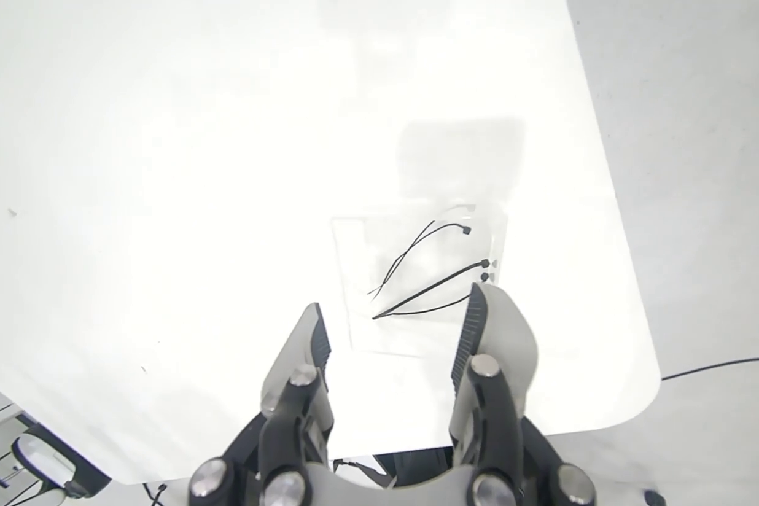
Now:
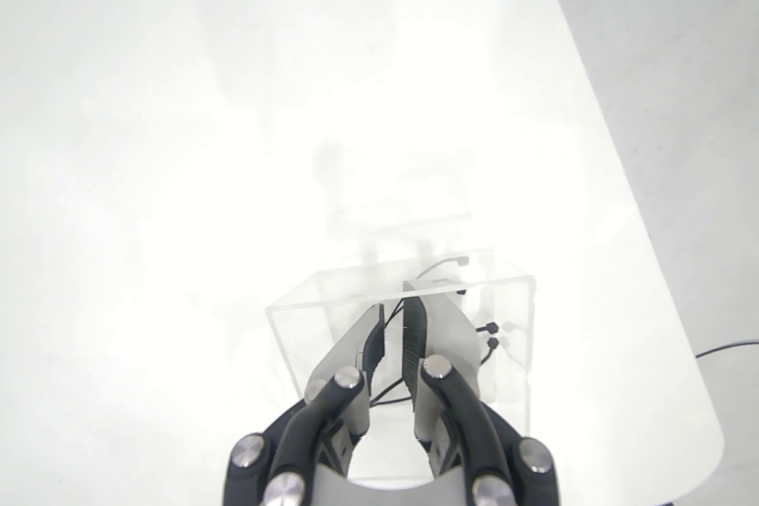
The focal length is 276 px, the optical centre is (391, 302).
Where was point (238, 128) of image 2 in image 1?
[320, 87]
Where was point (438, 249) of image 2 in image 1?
[453, 197]
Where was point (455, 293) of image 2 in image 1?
[460, 233]
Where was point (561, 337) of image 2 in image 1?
[539, 279]
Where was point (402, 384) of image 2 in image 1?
[413, 301]
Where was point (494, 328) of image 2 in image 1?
[487, 265]
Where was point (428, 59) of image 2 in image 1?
[465, 44]
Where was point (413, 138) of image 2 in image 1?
[446, 105]
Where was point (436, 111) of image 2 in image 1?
[466, 85]
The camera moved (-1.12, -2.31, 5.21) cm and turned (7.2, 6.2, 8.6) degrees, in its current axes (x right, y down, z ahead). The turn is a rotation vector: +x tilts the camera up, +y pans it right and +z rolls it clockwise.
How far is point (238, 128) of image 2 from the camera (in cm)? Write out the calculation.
Same point in image 1: (320, 87)
Lens distortion: small
With the camera's turn undone = (320, 87) rotated by (-7.2, -6.2, -8.6) degrees = (267, 145)
Disparity in x = 267 - 238 = 29 px
Pixels from centre = 267 - 391 = -124 px
Depth = (focal length · move right - pixels from centre · move ahead) / disparity = (276 · (-1.12) - (-124) · 5.21) / 29 = (-309.12 - (-646.04)) / 29 = 336.92 / 29 = 11.6 cm
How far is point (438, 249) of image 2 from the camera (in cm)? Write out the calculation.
Same point in image 1: (453, 197)
Lens distortion: small
With the camera's turn undone = (453, 197) rotated by (-7.2, -6.2, -8.6) degrees = (408, 231)
Disparity in x = 408 - 438 = -30 px
Pixels from centre = 408 - 391 = 17 px
Depth = (focal length · move right - pixels from centre · move ahead) / disparity = (276 · (-1.12) - 17 · 5.21) / (-30) = (-309.12 - 88.57) / (-30) = -397.69 / (-30) = 13.3 cm
